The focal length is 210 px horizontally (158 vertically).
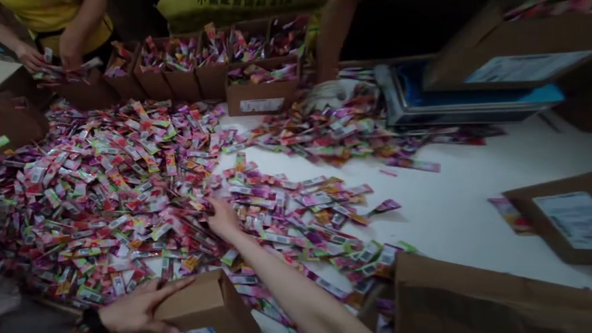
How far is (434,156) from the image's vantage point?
848mm

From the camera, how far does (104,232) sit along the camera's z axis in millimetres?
444

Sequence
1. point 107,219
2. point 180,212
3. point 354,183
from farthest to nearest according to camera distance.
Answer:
point 354,183, point 107,219, point 180,212

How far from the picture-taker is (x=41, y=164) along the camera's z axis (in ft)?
1.238

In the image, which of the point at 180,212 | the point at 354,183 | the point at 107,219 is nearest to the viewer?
the point at 180,212

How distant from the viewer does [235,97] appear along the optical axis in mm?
706

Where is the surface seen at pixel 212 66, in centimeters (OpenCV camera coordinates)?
(-23.4, -40.8, 65.8)

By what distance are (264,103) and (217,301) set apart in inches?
27.86

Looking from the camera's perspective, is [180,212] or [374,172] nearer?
[180,212]

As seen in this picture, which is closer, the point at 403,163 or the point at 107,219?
the point at 107,219

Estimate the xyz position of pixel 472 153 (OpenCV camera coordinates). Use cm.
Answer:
(43.1, -3.8, 90.8)

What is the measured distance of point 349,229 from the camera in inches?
25.72

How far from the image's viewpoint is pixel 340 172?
75.5cm

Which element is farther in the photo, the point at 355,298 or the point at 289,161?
the point at 289,161

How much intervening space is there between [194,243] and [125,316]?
26.7 cm

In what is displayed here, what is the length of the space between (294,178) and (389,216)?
25.4 cm

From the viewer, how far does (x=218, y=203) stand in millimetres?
438

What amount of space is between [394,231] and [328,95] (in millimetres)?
527

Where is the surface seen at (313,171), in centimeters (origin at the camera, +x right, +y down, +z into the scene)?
(4.5, 1.8, 73.9)

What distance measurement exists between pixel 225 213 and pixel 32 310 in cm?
58.1

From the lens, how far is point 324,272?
0.595m

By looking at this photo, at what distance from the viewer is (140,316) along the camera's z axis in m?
0.227

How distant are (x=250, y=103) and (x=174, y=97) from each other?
301 mm
